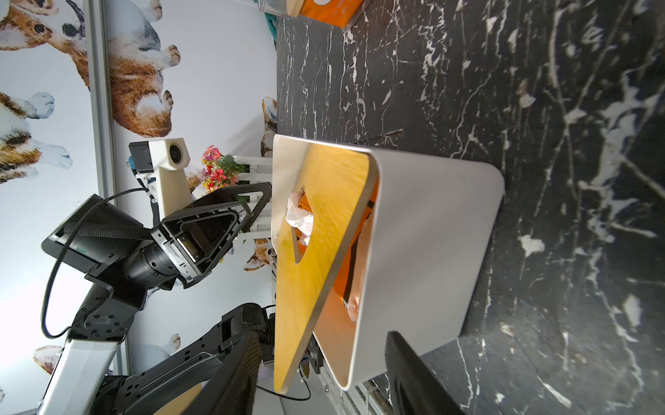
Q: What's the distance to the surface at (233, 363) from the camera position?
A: 71 mm
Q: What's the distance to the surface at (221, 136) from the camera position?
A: 674 mm
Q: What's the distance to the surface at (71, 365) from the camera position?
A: 329 mm
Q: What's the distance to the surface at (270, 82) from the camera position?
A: 712 mm
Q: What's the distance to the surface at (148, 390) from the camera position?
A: 387 mm
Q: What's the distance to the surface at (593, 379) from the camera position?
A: 108 mm
